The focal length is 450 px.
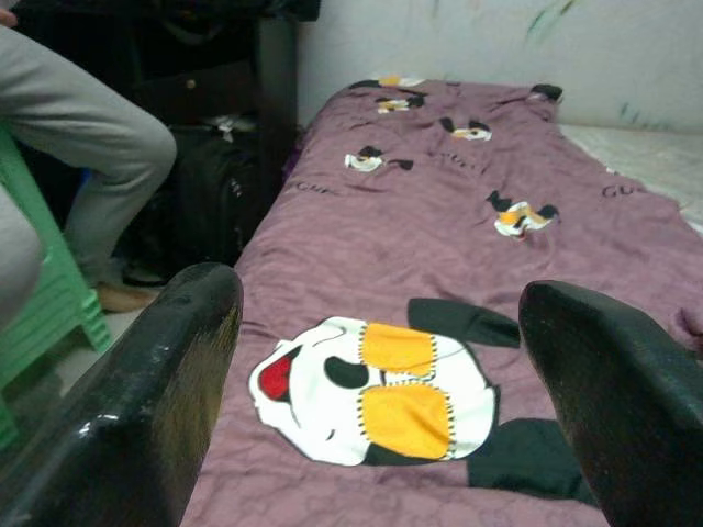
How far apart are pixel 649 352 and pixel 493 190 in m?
0.711

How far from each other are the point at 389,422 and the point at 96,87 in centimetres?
77.4

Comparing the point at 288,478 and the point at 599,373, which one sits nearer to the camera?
the point at 599,373

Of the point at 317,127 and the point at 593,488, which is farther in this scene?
the point at 317,127

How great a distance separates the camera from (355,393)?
1.102 ft

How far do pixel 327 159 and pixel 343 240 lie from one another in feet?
1.048

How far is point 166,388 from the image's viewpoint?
60 millimetres

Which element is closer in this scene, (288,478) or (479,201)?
(288,478)

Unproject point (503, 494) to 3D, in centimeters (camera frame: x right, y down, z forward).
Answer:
(8.6, 13.5, 25.6)

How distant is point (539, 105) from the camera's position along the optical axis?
1.231 meters

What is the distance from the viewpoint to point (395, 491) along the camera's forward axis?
25.7 centimetres

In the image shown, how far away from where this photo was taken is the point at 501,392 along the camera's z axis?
34.3cm

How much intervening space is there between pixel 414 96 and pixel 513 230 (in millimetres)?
718

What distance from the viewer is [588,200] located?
0.715 metres

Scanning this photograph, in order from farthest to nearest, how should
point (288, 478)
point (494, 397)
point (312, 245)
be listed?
1. point (312, 245)
2. point (494, 397)
3. point (288, 478)

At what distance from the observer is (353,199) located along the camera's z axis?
696 mm

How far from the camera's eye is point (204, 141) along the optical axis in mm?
1009

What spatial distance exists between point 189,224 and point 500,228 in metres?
0.672

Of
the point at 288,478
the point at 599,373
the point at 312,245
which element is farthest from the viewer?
the point at 312,245

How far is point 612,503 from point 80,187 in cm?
100.2

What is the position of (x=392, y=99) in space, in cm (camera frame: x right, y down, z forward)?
(10.5, -42.7, 119.5)

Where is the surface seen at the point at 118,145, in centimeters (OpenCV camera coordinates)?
(-41.7, -20.3, 79.8)

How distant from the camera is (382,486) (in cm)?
26.0
